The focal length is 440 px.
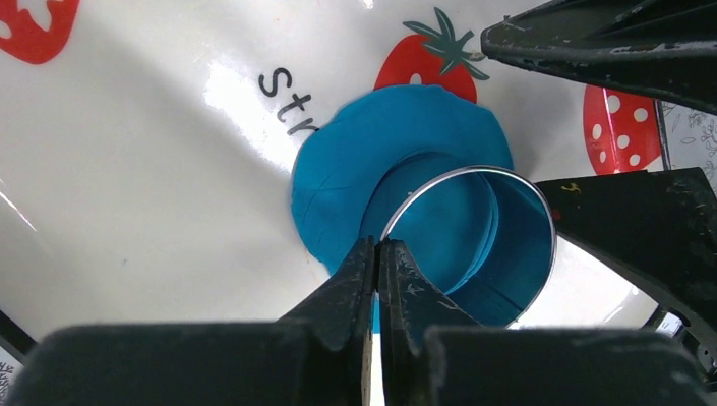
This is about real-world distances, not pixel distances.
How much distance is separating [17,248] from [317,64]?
0.107 m

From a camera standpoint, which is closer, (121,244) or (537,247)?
(121,244)

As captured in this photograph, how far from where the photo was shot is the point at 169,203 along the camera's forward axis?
0.147 metres

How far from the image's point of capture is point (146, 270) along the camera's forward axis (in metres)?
0.150

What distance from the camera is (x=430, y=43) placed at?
16.5 centimetres

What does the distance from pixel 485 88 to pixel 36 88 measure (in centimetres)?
15.4

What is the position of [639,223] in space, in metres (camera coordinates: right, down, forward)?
(0.112, 0.008, 0.165)

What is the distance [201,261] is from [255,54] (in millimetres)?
72

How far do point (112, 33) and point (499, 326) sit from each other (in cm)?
16.2

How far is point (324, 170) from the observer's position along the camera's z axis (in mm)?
160

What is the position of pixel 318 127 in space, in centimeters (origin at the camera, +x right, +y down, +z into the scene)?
(-1.4, -2.7, 15.8)

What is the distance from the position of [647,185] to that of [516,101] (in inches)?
2.56

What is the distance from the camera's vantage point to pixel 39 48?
0.405 feet

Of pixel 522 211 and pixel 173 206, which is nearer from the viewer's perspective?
pixel 173 206

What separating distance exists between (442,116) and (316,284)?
0.084 metres

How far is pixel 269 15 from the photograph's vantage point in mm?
142

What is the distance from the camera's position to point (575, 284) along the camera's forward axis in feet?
0.771

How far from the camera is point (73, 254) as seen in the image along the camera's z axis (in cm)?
14.1

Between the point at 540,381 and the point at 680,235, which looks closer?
the point at 540,381

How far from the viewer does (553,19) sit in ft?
0.418

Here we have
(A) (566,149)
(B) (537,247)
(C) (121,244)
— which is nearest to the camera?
(C) (121,244)

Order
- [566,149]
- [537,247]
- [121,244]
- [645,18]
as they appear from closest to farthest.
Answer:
[645,18]
[121,244]
[537,247]
[566,149]

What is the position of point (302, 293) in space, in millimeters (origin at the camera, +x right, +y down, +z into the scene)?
(-21, 35, 173)
